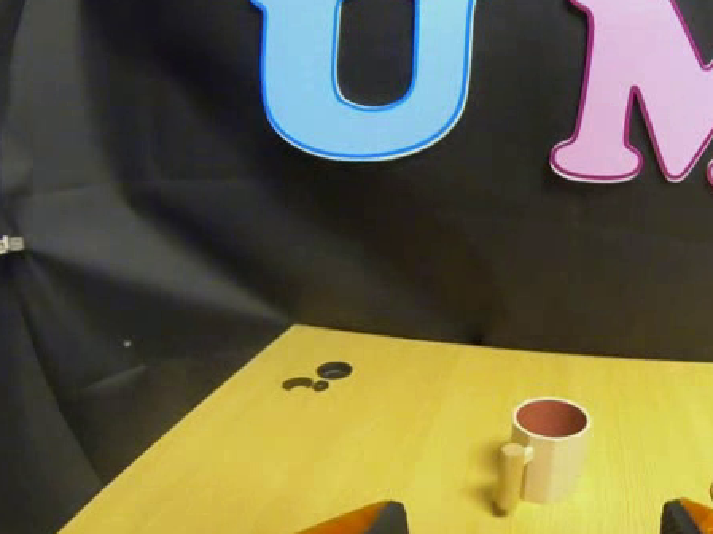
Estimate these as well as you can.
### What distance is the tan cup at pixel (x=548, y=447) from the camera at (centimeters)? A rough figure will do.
I'd say 41 cm.

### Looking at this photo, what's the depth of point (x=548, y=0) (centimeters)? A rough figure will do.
Close to 51 cm.

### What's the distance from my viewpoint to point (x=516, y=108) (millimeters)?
The camera is 581 mm from point (x=516, y=108).

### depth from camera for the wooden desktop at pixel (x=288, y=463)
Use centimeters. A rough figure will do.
It's 54 cm away.

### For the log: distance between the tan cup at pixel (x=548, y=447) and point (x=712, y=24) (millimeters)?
584 mm or so.

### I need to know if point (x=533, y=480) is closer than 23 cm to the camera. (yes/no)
No

